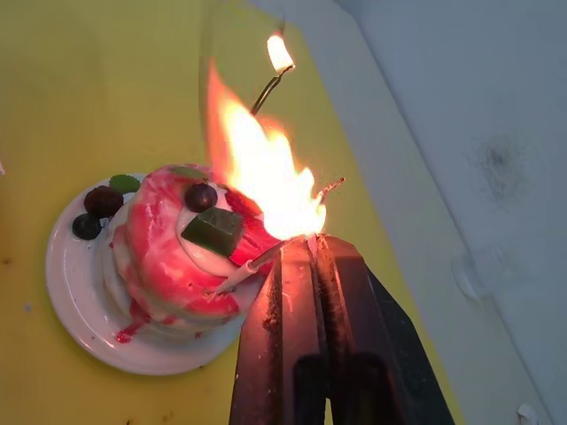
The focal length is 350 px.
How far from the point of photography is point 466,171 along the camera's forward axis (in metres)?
0.640

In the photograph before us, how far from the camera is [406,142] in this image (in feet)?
2.164

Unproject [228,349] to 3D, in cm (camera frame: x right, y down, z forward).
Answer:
(-3.4, 8.5, 21.6)

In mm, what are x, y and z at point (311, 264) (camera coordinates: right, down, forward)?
(7, 12, 79)

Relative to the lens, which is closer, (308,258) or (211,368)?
(308,258)

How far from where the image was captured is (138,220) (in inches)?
6.00

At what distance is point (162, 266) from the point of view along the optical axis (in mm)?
147

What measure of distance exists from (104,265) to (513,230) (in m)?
0.629

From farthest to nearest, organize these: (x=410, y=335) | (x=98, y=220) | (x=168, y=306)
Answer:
1. (x=98, y=220)
2. (x=168, y=306)
3. (x=410, y=335)

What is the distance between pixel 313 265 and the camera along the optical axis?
8.0 centimetres

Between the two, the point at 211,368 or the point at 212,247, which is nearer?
the point at 212,247

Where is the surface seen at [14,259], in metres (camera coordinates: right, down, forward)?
(-0.133, 0.023, 0.169)

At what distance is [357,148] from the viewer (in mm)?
500

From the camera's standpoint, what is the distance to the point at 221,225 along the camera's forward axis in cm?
14.9

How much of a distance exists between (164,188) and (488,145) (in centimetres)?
63.3

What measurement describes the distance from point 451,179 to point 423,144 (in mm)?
94

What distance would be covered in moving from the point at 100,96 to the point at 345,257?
0.242 m

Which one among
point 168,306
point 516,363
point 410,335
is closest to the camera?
point 410,335

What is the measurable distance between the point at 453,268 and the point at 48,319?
52.9 cm

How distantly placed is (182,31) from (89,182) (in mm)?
219

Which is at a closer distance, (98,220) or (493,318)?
(98,220)

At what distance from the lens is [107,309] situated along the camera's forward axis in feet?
0.556

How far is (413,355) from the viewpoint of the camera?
6.1cm
